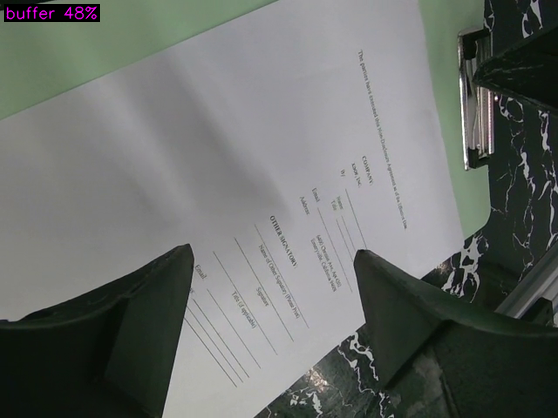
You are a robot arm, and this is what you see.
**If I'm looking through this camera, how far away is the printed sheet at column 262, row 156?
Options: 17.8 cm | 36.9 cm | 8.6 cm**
17.8 cm

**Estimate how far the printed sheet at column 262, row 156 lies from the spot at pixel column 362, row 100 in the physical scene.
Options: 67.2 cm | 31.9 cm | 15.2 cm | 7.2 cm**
7.2 cm

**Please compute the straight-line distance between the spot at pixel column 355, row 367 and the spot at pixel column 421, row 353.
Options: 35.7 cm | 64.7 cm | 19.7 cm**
19.7 cm

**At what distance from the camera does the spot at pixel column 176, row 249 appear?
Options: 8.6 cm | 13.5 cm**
13.5 cm

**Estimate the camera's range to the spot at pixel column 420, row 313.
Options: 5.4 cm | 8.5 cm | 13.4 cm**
8.5 cm

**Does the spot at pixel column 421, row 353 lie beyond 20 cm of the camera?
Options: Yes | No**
No

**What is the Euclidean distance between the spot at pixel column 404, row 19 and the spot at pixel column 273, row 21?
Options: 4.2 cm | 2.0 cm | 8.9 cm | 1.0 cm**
8.9 cm

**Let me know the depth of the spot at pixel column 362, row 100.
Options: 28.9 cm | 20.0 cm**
20.0 cm

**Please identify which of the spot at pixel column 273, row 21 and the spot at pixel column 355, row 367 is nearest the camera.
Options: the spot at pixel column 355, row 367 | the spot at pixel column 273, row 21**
the spot at pixel column 273, row 21

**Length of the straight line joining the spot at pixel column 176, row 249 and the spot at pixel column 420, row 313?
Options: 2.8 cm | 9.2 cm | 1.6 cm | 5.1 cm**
9.2 cm

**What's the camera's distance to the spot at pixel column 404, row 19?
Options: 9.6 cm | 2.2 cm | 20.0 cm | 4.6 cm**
20.0 cm

